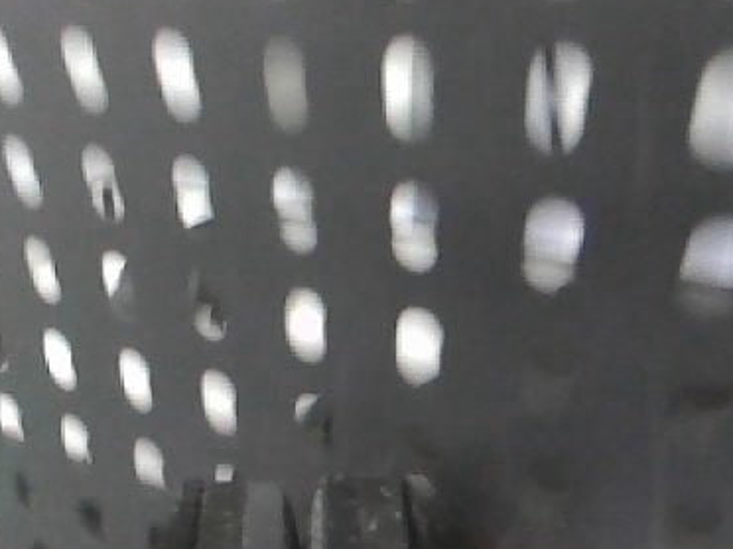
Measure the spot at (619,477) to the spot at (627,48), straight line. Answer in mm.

53

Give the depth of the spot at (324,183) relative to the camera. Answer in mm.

130

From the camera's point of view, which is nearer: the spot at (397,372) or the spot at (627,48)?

spot at (627,48)

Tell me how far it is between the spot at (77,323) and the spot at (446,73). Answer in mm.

79

